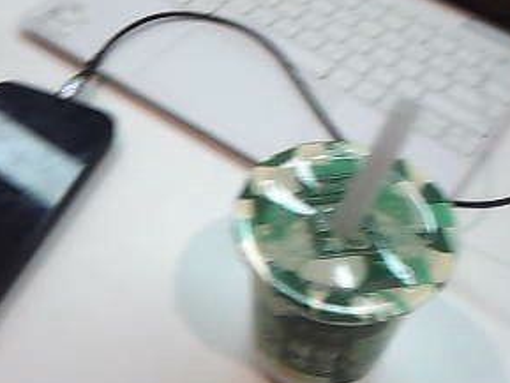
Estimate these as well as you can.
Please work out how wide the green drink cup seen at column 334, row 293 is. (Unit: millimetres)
About 82 mm.
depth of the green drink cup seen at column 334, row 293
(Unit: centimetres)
Approximately 29.5 cm.
